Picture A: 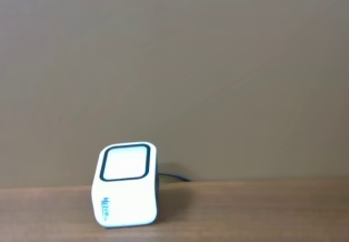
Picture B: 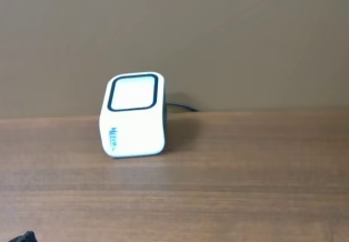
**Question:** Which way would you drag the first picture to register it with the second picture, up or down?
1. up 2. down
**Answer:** 1. up

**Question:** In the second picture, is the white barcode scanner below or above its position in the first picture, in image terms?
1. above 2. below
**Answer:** 1. above

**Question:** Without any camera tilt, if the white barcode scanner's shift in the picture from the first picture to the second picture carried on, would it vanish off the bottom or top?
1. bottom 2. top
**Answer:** 2. top

